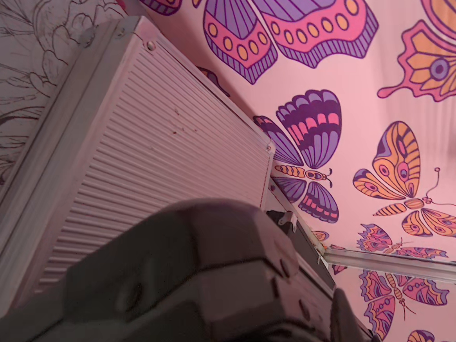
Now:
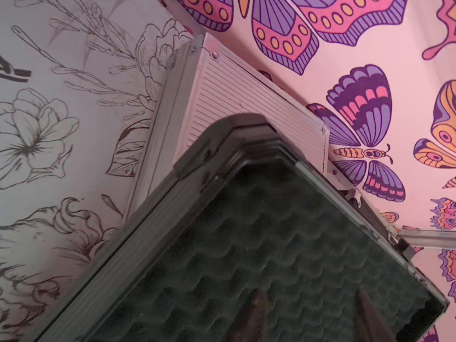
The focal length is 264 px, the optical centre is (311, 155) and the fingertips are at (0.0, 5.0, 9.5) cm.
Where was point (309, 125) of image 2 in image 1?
[254, 141]
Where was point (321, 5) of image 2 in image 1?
[286, 18]
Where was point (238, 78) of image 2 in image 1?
[176, 78]
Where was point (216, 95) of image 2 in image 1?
[144, 95]
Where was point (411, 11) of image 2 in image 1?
[375, 48]
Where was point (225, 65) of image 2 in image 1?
[161, 59]
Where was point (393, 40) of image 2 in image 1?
[353, 71]
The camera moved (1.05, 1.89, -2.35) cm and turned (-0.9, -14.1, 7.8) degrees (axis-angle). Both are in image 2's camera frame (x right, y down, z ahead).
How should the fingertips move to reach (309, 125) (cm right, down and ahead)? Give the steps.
In image 1: (254, 141)
Lens distortion: small, but non-square pixels can throw off triangulation
Depth ≈ 33.2 cm
Right of the camera ≈ -0.3 cm
Down from the camera ≈ -3.5 cm
Offset = (right, down, depth) − fingertips = (-0.3, -3.5, 33.2) − (0.0, 5.0, 9.5) = (-0.3, -8.5, 23.7) cm
Between the fingers? no
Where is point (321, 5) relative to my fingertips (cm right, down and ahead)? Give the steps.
In image 1: (286, 18)
Lens distortion: small, but non-square pixels can throw off triangulation
Depth ≈ 26.5 cm
Right of the camera ≈ 1.0 cm
Down from the camera ≈ -14.1 cm
Offset = (right, down, depth) − fingertips = (1.0, -14.1, 26.5) − (0.0, 5.0, 9.5) = (1.0, -19.1, 17.0) cm
Between the fingers? no
